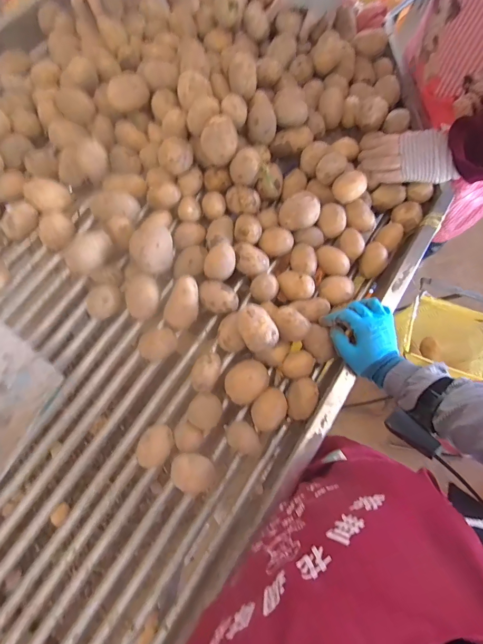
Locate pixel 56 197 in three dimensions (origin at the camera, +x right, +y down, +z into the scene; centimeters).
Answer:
(-34.1, -22.9, 60.7)

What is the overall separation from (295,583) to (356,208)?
0.590 m

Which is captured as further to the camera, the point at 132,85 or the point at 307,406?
the point at 132,85

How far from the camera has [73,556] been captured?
1.628 feet

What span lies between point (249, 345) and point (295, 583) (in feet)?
1.054

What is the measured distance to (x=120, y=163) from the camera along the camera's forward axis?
64.9 centimetres

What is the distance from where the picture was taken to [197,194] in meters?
0.666

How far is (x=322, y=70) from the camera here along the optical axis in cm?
72.8

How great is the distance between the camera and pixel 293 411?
53.3cm

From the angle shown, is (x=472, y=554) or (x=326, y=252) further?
(x=326, y=252)

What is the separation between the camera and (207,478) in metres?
0.491

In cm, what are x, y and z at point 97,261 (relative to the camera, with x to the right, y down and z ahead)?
(-24.1, -10.1, 55.1)

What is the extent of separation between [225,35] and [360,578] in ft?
3.211

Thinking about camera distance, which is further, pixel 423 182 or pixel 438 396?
pixel 423 182

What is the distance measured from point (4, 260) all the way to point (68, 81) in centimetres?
38.1

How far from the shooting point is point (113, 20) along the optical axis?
0.703 meters

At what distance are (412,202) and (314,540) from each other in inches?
24.73

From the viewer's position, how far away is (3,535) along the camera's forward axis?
1.651 feet

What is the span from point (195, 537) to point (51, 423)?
0.295 m

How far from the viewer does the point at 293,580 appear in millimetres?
256

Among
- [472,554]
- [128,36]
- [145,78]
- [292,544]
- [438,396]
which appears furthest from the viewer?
[128,36]

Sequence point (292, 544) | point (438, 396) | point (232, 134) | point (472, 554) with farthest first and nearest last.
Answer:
point (232, 134) > point (438, 396) > point (292, 544) > point (472, 554)

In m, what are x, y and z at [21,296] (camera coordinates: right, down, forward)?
(-0.400, -0.047, 0.600)
